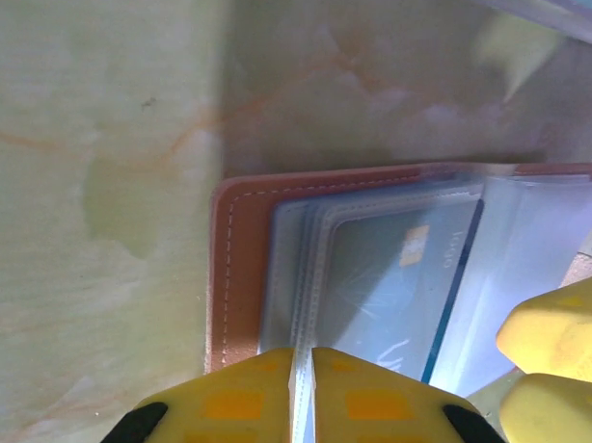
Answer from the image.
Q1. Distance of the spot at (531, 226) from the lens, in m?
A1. 0.13 m

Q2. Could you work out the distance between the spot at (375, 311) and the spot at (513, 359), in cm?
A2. 4 cm

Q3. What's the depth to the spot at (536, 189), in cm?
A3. 12 cm

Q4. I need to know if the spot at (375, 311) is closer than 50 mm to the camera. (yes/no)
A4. no

